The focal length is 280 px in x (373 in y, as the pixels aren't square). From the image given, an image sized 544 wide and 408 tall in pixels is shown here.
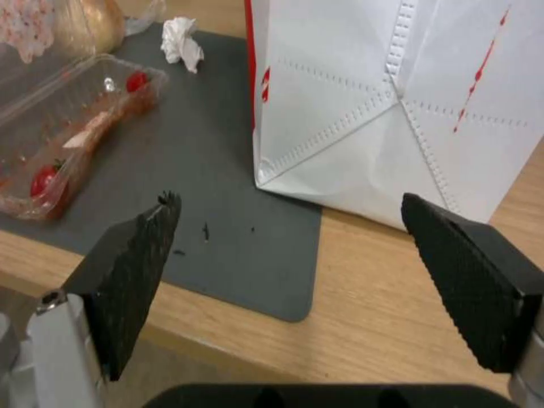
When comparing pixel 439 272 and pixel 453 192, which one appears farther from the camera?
pixel 453 192

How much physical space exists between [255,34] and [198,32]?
0.32 meters

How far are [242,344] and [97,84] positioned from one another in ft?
1.01

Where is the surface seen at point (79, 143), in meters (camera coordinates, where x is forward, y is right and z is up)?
(0.276, -0.196, 0.047)

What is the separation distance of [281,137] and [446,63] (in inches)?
4.85

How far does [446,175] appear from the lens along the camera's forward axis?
20.9cm

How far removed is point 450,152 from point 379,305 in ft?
0.33

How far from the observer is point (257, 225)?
246 millimetres

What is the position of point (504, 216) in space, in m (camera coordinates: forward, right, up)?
(0.279, 0.235, -0.008)

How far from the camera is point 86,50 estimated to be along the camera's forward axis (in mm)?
393

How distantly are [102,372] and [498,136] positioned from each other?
24.1 cm

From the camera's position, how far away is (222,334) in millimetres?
190

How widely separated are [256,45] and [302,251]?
134mm

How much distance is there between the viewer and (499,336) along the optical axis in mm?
76

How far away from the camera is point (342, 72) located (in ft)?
0.65

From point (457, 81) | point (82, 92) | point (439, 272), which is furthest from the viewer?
point (82, 92)

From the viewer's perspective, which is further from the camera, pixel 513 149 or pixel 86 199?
pixel 86 199

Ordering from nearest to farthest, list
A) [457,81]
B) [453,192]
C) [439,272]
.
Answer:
[439,272] → [457,81] → [453,192]

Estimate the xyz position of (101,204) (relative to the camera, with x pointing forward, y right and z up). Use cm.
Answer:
(24.4, -15.3, 0.1)

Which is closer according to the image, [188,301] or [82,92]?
[188,301]

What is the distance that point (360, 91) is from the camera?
199 mm

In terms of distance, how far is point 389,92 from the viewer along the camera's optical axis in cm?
19.3

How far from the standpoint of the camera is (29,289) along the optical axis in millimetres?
203
